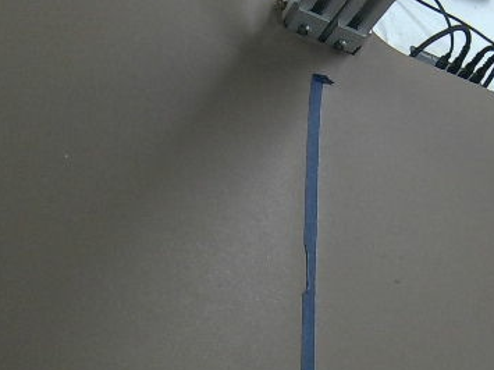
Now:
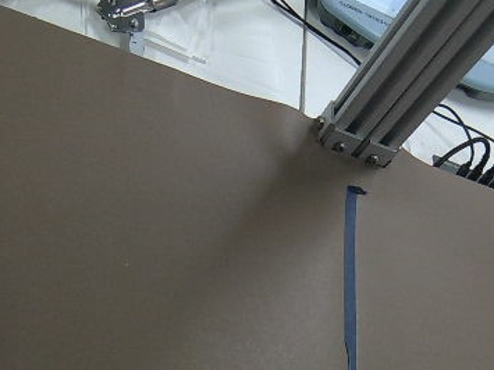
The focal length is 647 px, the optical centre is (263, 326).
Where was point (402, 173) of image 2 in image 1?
[373, 61]
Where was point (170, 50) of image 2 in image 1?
out of view
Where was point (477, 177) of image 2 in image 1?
[457, 70]
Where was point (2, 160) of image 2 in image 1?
out of view
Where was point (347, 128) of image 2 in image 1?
[312, 8]
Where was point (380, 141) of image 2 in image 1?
[348, 23]
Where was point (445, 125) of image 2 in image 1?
[425, 13]
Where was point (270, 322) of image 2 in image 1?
[224, 221]
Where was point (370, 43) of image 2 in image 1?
out of view
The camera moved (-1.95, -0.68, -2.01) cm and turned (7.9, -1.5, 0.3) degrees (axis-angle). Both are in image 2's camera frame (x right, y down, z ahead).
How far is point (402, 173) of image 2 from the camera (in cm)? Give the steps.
Match in image 1: (373, 61)
Lens distortion: small
With the camera's turn undone = (373, 61) rotated by (-7.9, 1.5, -0.3) degrees = (384, 159)
Parallax in x = 384 - 402 = -18 px
Pixels from centre = 384 - 263 = 121 px
Depth = (focal length * move right - pixels from centre * move ahead) / parallax = (647 * (-1.95) - 121 * (-2.01)) / (-18) = (-1261.65 - (-243.21)) / (-18) = -1018.44 / (-18) = 56.6 cm
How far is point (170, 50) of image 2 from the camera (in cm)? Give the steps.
Match in image 1: out of view, so can't triangulate
Depth ≈ 64.8 cm
